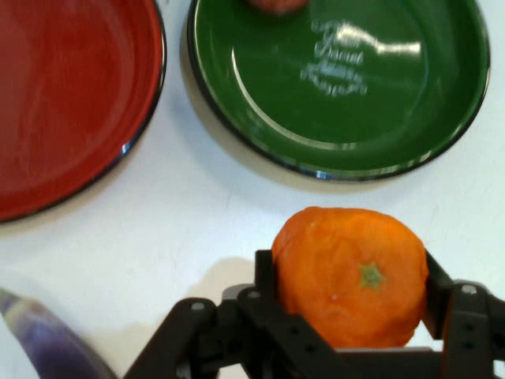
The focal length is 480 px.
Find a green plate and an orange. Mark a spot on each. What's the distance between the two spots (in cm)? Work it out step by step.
Green plate: at (410, 119), depth ≈ 37.2 cm
Orange: at (349, 275), depth ≈ 14.8 cm
Difference in the image plane ≈ 12.3 cm
Depth difference = 37.2 - 14.8 = 22.4 cm
Distance = sqrt(difference in the image plane^2 + depth difference^2) = sqrt(12.3^2 + 22.4^2) = 25.6 cm
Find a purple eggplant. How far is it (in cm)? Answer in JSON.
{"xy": [44, 343], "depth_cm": 28.6}
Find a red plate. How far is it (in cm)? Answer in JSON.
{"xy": [71, 103], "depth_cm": 34.8}
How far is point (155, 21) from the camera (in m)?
0.336
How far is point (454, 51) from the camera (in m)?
0.381
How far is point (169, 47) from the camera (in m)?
0.371
